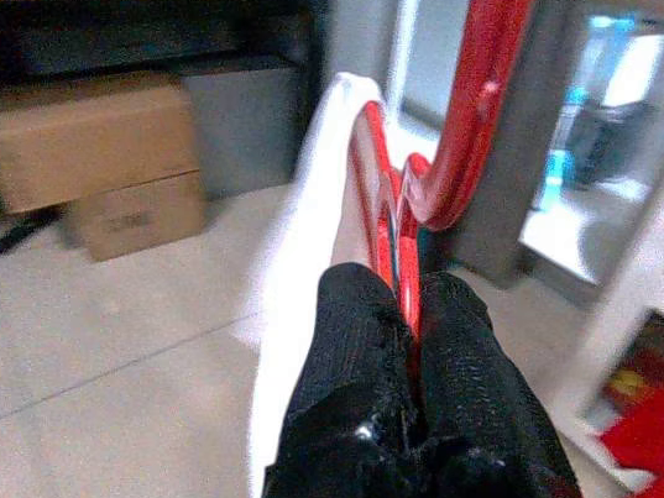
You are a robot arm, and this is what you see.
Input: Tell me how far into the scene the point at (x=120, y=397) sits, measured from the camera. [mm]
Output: 1009
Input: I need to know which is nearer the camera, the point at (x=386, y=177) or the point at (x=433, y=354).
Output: point at (x=433, y=354)
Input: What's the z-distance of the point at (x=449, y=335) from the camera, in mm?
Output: 71
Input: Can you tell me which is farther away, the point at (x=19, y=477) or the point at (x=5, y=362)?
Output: point at (x=5, y=362)
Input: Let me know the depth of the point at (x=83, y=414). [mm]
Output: 976
